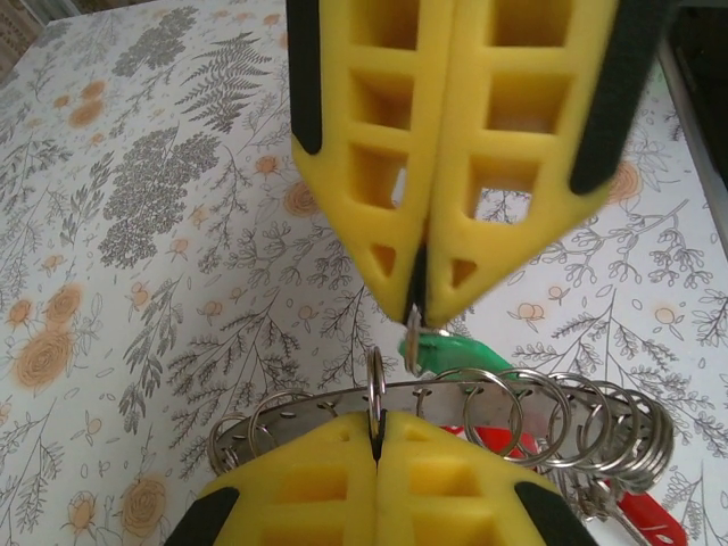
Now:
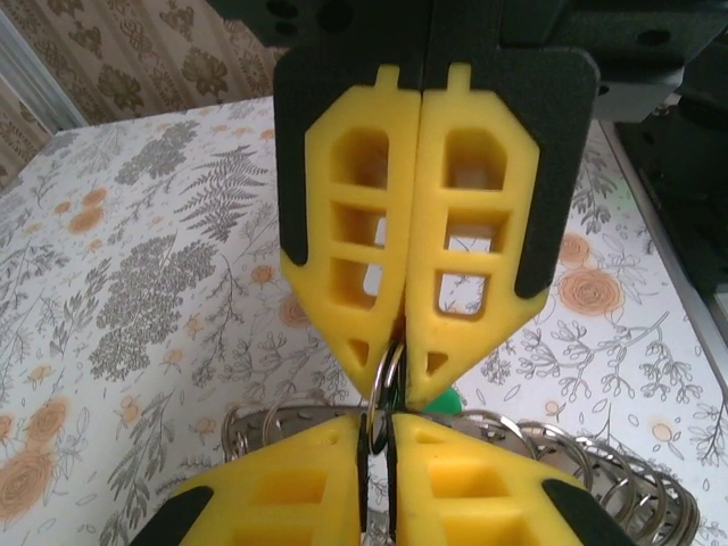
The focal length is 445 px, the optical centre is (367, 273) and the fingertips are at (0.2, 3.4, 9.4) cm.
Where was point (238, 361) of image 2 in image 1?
[243, 249]
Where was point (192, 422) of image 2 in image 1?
[200, 306]
